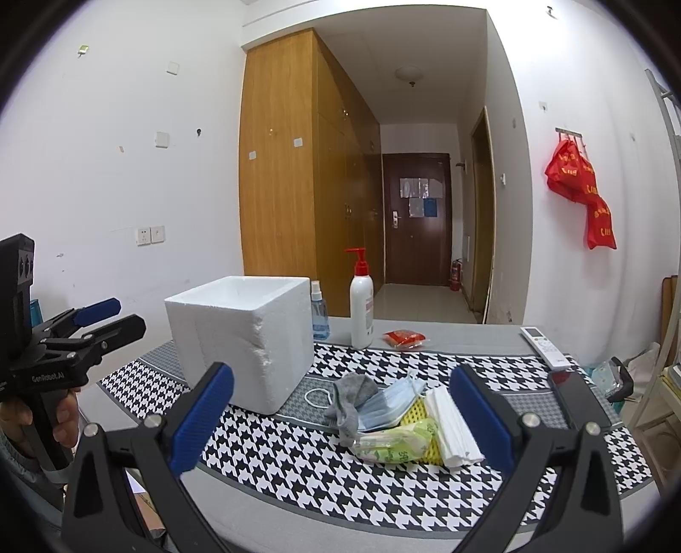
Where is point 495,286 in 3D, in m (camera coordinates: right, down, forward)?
(1.215, -0.020, 1.805)

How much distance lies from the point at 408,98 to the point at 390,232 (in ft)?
6.642

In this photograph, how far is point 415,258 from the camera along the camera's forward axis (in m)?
3.865

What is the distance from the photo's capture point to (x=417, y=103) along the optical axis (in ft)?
8.554

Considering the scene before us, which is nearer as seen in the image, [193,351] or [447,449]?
[447,449]

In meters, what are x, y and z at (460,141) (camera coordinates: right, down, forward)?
(1.723, -2.140, 3.028)

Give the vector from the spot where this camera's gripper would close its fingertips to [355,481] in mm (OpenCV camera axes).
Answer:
(14, 165, 91)

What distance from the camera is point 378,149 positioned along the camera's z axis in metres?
3.399

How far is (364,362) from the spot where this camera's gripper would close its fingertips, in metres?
0.357

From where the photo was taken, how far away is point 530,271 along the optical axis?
3.699ft

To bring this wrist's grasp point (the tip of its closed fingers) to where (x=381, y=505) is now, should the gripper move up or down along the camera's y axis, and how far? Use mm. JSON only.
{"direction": "down", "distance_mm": 173}

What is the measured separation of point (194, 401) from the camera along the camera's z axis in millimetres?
76

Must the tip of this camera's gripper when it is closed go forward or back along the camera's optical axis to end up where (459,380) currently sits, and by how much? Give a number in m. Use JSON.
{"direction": "back", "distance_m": 0.034}

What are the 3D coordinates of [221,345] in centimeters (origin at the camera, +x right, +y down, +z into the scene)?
(-15.8, 7.3, 31.2)

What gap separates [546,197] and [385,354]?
1269 mm

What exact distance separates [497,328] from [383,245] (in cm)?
347.3

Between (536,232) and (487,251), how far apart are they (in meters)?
1.509

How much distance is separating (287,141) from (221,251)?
33.16 inches

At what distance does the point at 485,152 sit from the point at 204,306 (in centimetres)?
291.8

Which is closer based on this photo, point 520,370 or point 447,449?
point 447,449

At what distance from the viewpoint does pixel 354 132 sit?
227.9 cm

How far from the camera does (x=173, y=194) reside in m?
1.146

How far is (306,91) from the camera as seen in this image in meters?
1.341

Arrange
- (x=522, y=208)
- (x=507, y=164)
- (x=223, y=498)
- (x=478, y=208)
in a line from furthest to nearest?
(x=478, y=208), (x=507, y=164), (x=522, y=208), (x=223, y=498)

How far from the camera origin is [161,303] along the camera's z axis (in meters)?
1.153

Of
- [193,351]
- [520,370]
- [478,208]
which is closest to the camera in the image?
[193,351]
